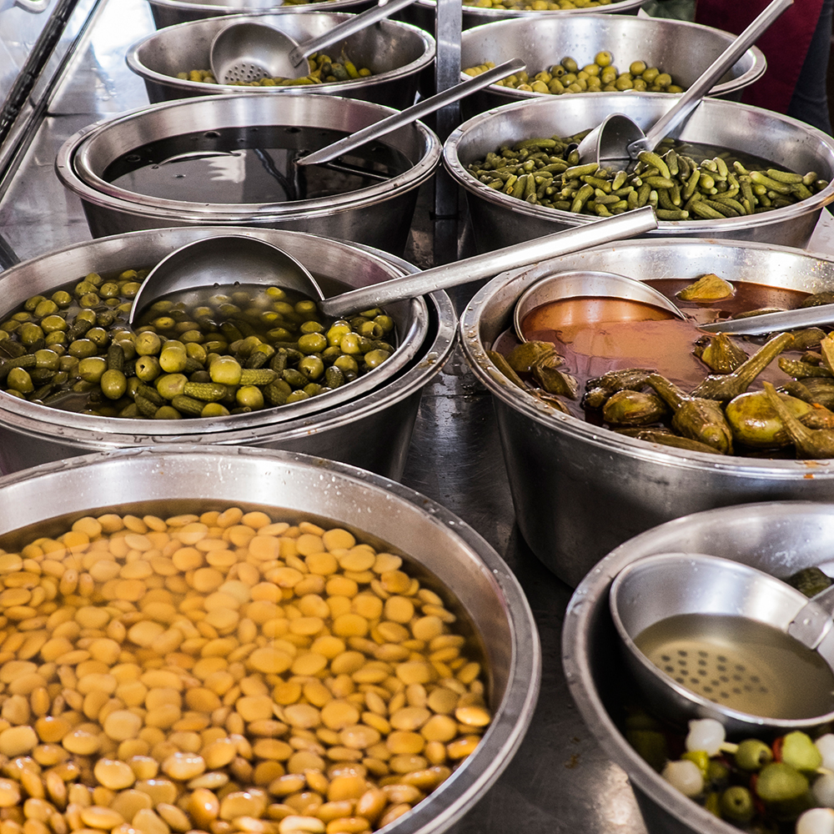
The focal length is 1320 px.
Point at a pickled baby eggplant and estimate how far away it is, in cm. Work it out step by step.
Location: (742, 372)
Endpoints: (694, 396), (792, 337)
Apparent size = √((792 - 694)² + (396 - 337)²) = 114 px
True size ≈ 7.2 cm
Depth = focal length × true size / apparent size = 1320 × 7.2 / 114 = 83.4 cm
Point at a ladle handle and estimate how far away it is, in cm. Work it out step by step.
Location: (494, 261)
Endpoints: (321, 308), (654, 216)
Apparent size = √((654 - 321)² + (308 - 216)²) = 345 px
True size ≈ 21.9 cm
Depth = focal length × true size / apparent size = 1320 × 21.9 / 345 = 83.8 cm
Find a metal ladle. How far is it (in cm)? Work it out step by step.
Location: (290, 273)
Endpoints: (136, 293), (653, 227)
Apparent size = √((653 - 136)² + (293 - 227)²) = 521 px
True size ≈ 35.8 cm
Depth = focal length × true size / apparent size = 1320 × 35.8 / 521 = 90.7 cm
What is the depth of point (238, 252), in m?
0.927
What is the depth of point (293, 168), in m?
1.124
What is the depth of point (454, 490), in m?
0.914
